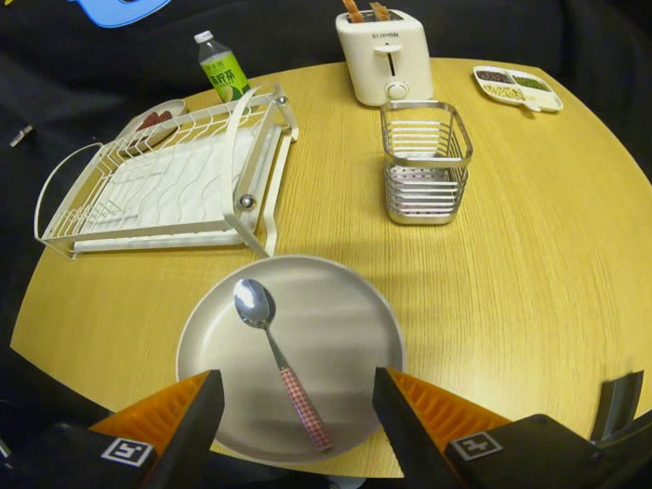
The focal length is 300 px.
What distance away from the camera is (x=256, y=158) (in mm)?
305

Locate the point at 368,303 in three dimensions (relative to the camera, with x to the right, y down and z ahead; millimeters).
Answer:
(35, 55, 243)

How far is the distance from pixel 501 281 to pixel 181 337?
29.9cm

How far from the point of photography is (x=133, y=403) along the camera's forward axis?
0.243m

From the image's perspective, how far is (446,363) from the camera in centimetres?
20.9

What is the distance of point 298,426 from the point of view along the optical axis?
0.203 meters

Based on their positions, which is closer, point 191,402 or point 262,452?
point 191,402

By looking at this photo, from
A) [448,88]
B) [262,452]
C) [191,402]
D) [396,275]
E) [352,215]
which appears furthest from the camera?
[448,88]

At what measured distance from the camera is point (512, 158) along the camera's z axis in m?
0.313

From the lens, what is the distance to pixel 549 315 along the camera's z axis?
20.3 cm

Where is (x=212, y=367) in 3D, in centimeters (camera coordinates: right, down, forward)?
(-10.5, 13.3, 25.0)

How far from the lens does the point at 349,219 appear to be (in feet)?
1.030

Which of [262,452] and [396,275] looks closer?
[262,452]

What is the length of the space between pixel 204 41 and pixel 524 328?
60.5cm

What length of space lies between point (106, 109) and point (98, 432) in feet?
3.484

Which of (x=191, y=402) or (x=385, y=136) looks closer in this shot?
(x=191, y=402)

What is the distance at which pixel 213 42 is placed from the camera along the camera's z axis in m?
0.375

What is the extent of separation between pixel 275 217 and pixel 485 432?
1.018ft

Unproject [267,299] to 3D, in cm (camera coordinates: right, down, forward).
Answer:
(-5.3, 5.8, 26.9)

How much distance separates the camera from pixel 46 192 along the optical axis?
26.59 inches

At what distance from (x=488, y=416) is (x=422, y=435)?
29mm

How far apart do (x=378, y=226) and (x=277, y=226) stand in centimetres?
10.9

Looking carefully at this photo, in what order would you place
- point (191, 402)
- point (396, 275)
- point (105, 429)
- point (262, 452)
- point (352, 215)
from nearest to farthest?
point (105, 429)
point (191, 402)
point (262, 452)
point (396, 275)
point (352, 215)
